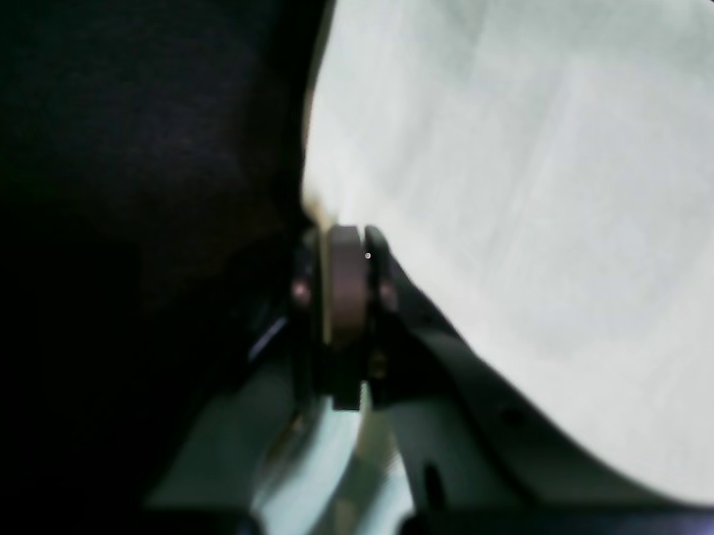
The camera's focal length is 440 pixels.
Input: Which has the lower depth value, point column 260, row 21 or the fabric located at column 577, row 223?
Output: Point column 260, row 21
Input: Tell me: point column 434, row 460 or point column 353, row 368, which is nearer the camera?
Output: Point column 434, row 460
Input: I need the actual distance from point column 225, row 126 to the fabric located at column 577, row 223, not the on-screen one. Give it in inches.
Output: 4.4 inches
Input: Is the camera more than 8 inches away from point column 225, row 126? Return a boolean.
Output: False
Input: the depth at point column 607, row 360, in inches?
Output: 5.8 inches
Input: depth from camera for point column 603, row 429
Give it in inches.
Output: 5.8 inches
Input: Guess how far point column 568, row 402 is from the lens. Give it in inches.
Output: 5.8 inches
